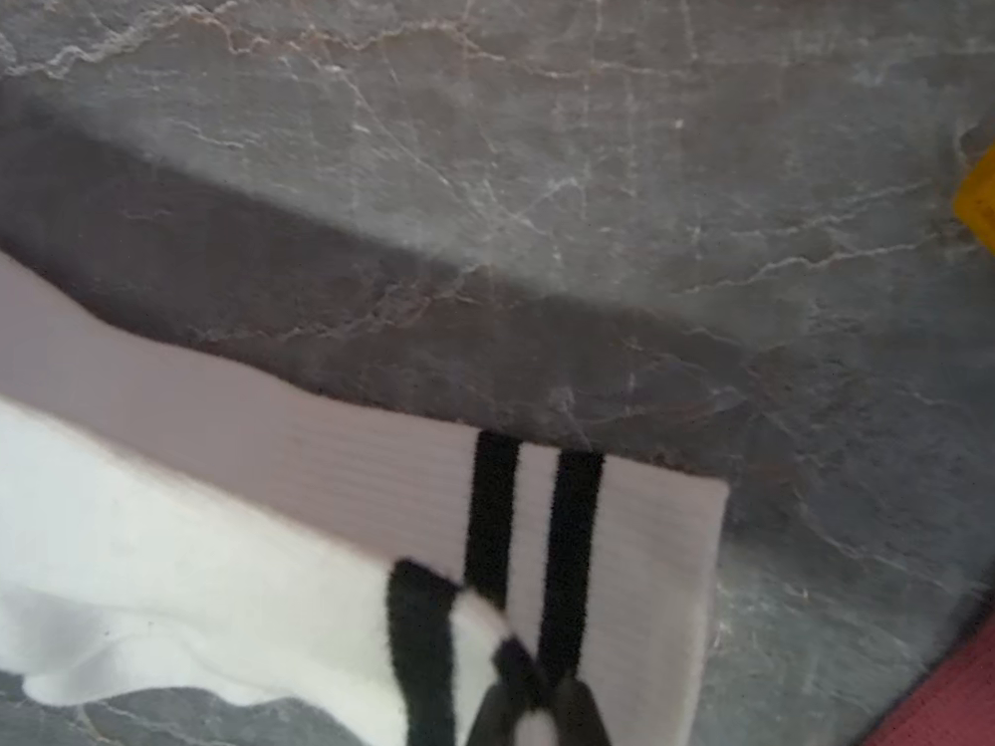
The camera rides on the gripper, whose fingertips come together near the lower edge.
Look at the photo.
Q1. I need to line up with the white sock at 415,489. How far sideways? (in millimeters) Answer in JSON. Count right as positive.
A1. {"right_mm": -25}

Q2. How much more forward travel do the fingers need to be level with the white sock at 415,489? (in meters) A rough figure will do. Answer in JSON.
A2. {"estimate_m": 0.05}

